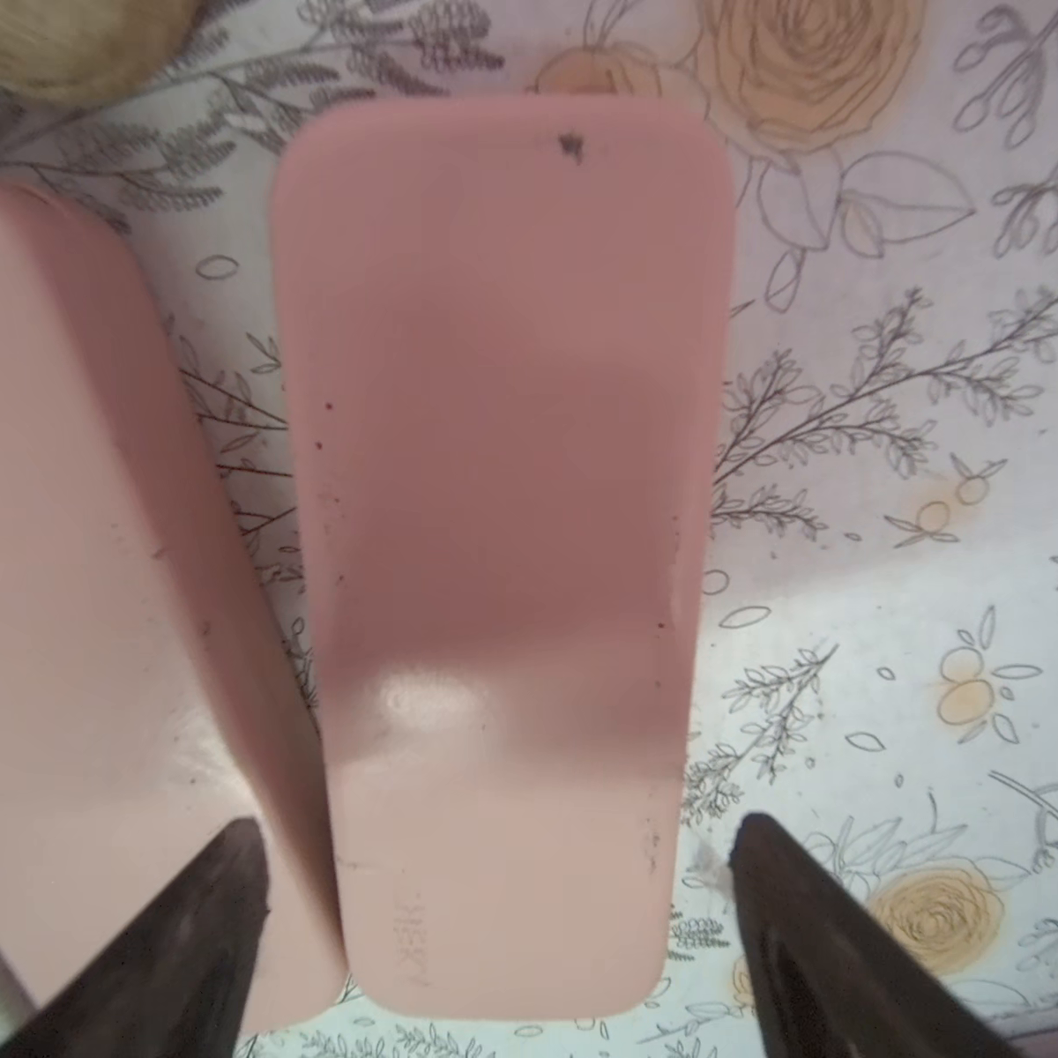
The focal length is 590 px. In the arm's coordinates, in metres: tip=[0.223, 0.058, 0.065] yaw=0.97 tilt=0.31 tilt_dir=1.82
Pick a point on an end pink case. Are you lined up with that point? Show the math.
End pink case: pixel (502, 457)
Going straight down, the gripper lands at: (488, 813)
Gap right in the picture ≈ 0.002 m
Gap up in the picture ≈ 0.059 m
Picture right, in the arm's axes = (cos(yaw), sin(yaw)) = (cos(0.97), sin(0.97)) = (0.565, 0.825)
Picture up, in the arm's axes = (-sin(yaw), cos(yaw)) = (-0.825, 0.565)
Move = gap right × picture right + gap up × picture up = 0.002 × (0.565, 0.825) + 0.059 × (-0.825, 0.565) = (-0.048, 0.035) m
Target = tip + move = (0.223, 0.058) + (-0.048, 0.035) = (0.175, 0.093) m
Distance to move = √((-0.048)² + 0.035²) = 0.059 m
Lined up (within 0.02 m)? 0.059 ≥ 0.02, so no
